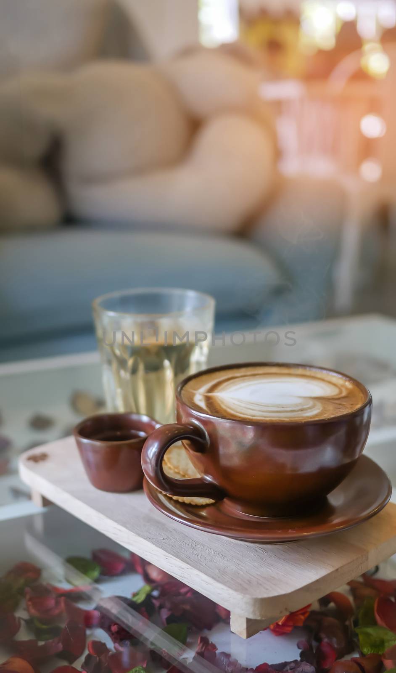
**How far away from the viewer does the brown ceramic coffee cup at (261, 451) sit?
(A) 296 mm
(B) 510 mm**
B

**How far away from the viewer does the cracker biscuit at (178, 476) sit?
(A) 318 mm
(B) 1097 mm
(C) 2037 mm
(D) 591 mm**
D

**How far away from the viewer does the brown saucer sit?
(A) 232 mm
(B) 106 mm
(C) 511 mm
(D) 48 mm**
C

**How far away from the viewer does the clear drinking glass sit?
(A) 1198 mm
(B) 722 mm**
B

